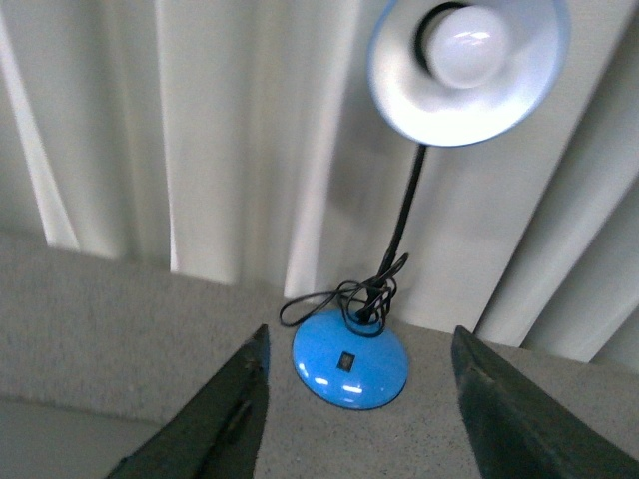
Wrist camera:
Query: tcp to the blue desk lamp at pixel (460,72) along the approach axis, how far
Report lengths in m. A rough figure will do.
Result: It's 0.20 m.
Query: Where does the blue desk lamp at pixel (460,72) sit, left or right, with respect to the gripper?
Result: That's right.
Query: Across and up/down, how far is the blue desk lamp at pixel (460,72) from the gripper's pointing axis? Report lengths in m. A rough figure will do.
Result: It's 0.08 m to the right and 0.04 m up in the gripper's frame.
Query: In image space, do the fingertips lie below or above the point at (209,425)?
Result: The fingertips appear above the point at (209,425) in the shot.
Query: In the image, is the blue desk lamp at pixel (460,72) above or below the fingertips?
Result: In the image, the blue desk lamp at pixel (460,72) is above the fingertips.
